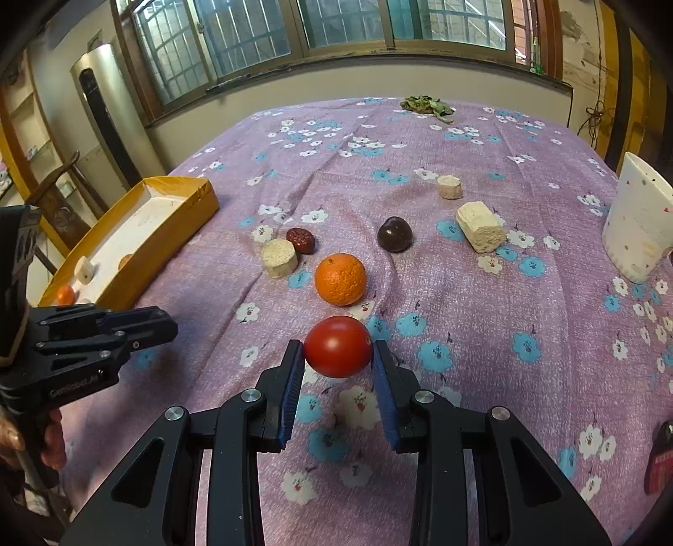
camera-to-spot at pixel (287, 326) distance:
17.0 centimetres.
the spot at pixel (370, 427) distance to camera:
12.0 centimetres.
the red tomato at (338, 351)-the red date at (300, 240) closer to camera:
The red tomato.
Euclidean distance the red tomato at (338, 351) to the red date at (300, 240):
11.9 centimetres.
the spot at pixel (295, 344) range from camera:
11.2 centimetres.
